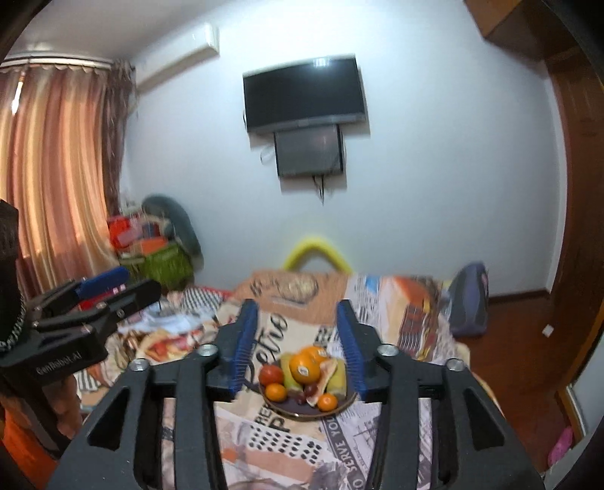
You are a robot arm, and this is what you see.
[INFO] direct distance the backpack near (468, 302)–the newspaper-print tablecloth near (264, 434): 1.37 meters.
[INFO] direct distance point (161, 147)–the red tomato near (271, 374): 1.93 meters.
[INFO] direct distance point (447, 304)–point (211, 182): 1.60 meters.
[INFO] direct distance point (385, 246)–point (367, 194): 0.35 meters.
